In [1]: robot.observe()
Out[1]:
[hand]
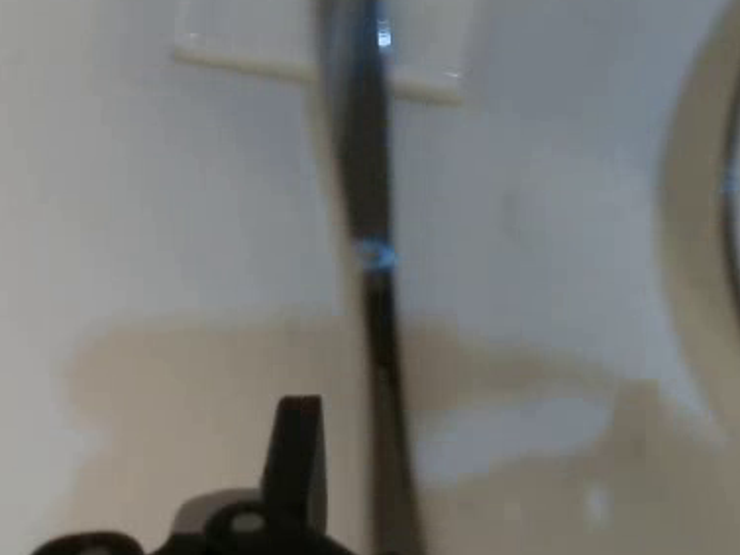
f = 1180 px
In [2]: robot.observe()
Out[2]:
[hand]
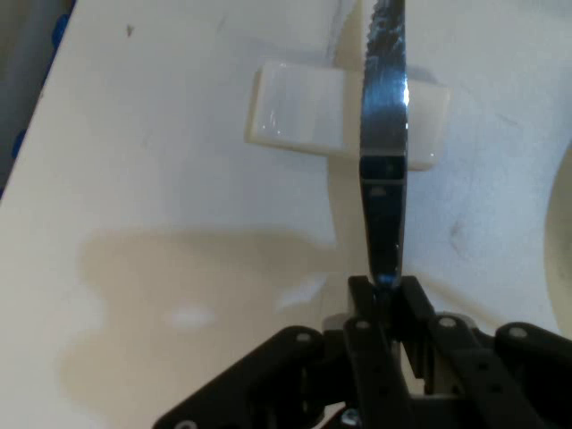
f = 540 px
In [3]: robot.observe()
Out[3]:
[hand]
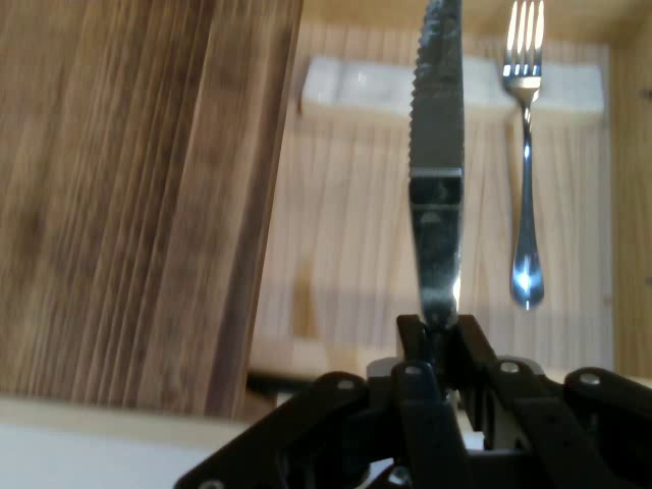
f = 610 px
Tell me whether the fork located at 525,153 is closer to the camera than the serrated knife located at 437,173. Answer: no
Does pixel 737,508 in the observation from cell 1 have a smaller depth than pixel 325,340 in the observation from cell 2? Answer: no
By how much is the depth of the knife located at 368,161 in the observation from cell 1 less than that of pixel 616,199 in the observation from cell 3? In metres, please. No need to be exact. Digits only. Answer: 0.14
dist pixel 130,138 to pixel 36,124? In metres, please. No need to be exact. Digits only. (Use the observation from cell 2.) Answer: 0.04
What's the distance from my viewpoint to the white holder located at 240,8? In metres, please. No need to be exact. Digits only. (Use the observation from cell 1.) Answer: 0.30
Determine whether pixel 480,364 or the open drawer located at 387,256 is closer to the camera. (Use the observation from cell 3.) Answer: pixel 480,364
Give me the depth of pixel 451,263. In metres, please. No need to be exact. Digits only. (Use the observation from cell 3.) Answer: 0.16
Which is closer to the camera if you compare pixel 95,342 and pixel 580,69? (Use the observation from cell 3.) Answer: pixel 95,342
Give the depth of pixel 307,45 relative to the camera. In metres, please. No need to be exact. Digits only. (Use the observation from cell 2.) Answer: 0.23
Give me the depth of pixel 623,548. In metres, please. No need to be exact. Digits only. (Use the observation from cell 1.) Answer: 0.29
